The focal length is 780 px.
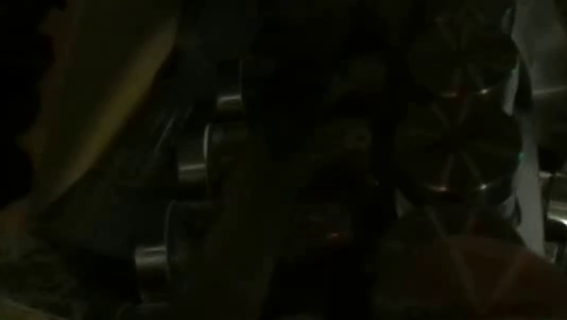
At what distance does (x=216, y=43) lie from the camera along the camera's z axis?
47.0 cm

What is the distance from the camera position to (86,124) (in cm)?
31.7

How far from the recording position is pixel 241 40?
464 millimetres

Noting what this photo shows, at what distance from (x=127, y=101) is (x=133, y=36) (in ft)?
0.13

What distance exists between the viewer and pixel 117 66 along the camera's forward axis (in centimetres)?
34.0

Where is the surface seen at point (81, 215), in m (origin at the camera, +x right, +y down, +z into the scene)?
(-0.150, 0.042, 0.586)

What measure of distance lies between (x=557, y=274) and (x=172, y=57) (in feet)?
1.22

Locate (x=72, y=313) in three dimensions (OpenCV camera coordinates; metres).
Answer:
(-0.174, 0.127, 0.646)

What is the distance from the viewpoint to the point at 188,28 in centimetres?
46.8

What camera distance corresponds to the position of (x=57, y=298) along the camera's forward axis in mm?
639

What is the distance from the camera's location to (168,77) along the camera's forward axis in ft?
1.61

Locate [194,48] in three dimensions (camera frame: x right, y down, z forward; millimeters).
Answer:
(-53, -66, 475)

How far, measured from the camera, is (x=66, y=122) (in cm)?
28.5

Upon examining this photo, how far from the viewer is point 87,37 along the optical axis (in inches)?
10.89
